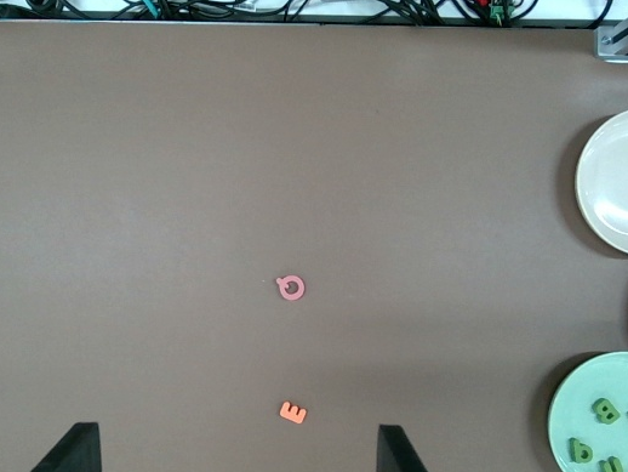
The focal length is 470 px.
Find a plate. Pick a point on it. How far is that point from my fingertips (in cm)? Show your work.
Where the fingertips would meet: at (238, 451), depth: about 16.4 cm
Plate: at (616, 161), depth: about 63.6 cm
Ahead = object depth - fingertip depth = 63.6 - 16.4 = 47.2 cm
Right of the fingertips: about 48.6 cm
Down from the fingertips: about -21.4 cm
Straight-line distance = sqrt(ahead^2 + right^2 + down^2) = sqrt(47.2^2 + 48.6^2 + (-21.4)^2) = 71.0 cm
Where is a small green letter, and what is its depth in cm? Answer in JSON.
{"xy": [607, 414], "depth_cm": 62.6}
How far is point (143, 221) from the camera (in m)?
0.634
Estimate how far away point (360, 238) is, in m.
0.636
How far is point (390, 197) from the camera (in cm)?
63.8
